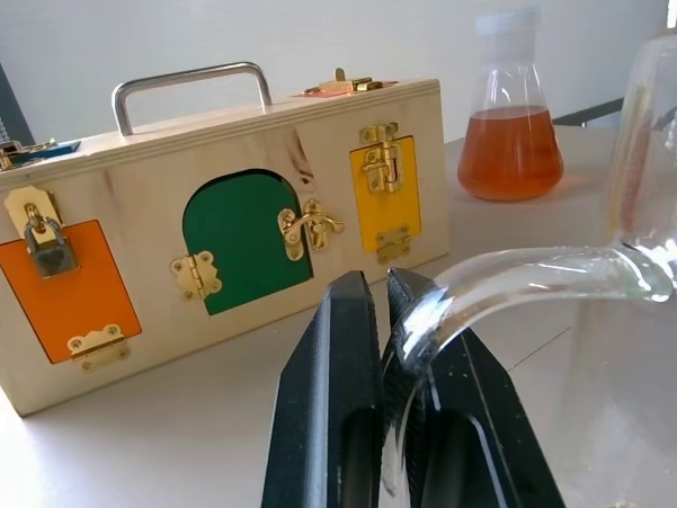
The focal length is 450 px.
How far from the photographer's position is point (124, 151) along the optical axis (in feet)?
0.714

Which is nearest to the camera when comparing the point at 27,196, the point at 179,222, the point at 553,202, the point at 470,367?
the point at 470,367

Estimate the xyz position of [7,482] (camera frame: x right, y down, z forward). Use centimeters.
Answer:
(-14.9, 10.3, 19.7)

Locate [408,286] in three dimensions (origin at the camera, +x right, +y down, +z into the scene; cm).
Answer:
(1.3, 0.6, 8.1)

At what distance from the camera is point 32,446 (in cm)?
21.5

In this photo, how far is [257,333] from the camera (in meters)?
0.275

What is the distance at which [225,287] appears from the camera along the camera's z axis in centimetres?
26.1

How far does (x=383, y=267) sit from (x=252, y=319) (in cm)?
9.6

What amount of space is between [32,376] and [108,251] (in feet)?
0.255

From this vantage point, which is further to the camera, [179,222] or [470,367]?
[179,222]

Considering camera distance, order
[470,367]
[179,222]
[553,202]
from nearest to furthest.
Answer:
[470,367] → [179,222] → [553,202]

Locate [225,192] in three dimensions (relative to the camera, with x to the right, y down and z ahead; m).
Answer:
(-0.062, -0.034, 0.244)

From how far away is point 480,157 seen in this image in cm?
40.6

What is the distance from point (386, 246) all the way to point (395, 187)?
0.042m

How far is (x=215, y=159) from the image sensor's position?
0.779 ft

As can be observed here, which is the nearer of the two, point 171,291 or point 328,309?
point 328,309

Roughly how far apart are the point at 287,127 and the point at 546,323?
0.579ft

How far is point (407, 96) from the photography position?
0.912 ft

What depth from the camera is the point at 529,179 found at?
39.6 centimetres

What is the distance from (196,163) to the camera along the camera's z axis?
23.3 cm

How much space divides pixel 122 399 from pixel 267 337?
8.5 cm

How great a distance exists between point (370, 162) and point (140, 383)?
186 mm

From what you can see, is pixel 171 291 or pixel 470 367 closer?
pixel 470 367
